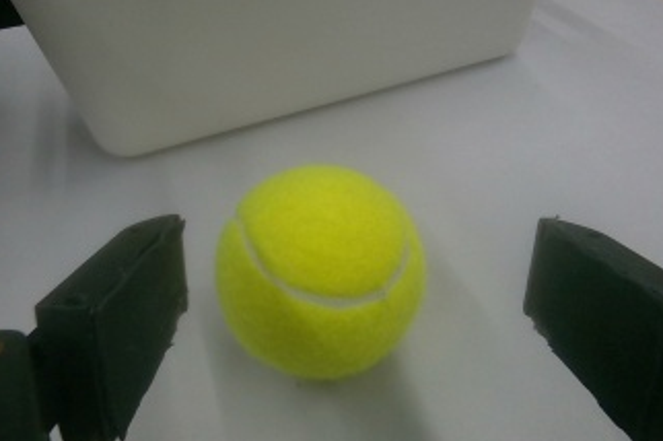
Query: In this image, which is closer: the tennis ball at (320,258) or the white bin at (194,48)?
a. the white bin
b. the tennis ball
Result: b
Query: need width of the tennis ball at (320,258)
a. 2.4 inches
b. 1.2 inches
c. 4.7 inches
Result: a
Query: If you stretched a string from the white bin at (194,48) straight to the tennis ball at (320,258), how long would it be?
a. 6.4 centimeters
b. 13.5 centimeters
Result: b
